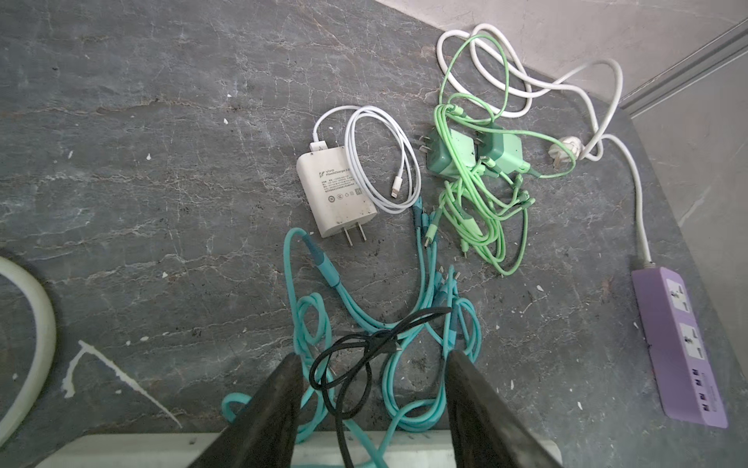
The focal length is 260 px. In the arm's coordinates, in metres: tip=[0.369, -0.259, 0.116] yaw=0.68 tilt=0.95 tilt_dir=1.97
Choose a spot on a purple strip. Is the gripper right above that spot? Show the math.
Purple strip: at (680, 344)
Where the gripper would land: (323, 363)
Offset right in the picture ≈ 0.404 m
Offset up in the picture ≈ 0.009 m
Picture right, in the arm's axes = (cos(yaw), sin(yaw)) = (cos(0.68), sin(0.68)) = (0.778, 0.629)
Picture up, in the arm's axes = (-sin(yaw), cos(yaw)) = (-0.629, 0.778)
Move = offset right * picture right + offset up * picture up = 0.404 * (0.778, 0.629) + 0.009 * (-0.629, 0.778) = (0.309, 0.261) m
New position = tip + move = (0.369, -0.259) + (0.309, 0.261) = (0.678, 0.002) m
Length of the move = sqrt(0.309^2 + 0.261^2) = 0.404 m
Lined up (within 0.02 m)? 0.404 >= 0.02, so no
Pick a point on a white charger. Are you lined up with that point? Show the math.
White charger: at (336, 194)
Where the gripper would land: (323, 363)
Offset right in the picture ≈ -0.001 m
Offset up in the picture ≈ 0.107 m
Picture right, in the arm's axes = (cos(yaw), sin(yaw)) = (cos(0.68), sin(0.68)) = (0.778, 0.629)
Picture up, in the arm's axes = (-sin(yaw), cos(yaw)) = (-0.629, 0.778)
Move = offset right * picture right + offset up * picture up = -0.001 * (0.778, 0.629) + 0.107 * (-0.629, 0.778) = (-0.068, 0.083) m
New position = tip + move = (0.369, -0.259) + (-0.068, 0.083) = (0.301, -0.176) m
Length of the move = sqrt((-0.068)^2 + 0.083^2) = 0.107 m
Lined up (within 0.02 m)? 0.107 >= 0.02, so no
